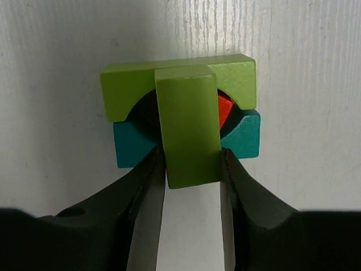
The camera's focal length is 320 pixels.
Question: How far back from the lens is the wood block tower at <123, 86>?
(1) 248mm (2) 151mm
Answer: 2

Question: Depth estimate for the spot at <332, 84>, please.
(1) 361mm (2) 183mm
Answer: 2

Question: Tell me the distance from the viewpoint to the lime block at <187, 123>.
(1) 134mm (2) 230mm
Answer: 1

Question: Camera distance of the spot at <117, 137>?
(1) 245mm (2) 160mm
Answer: 2

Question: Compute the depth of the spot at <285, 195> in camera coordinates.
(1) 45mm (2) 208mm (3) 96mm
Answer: 2

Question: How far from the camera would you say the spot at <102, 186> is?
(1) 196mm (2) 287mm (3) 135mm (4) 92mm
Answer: 1

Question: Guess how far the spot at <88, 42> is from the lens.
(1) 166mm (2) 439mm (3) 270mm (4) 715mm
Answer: 1

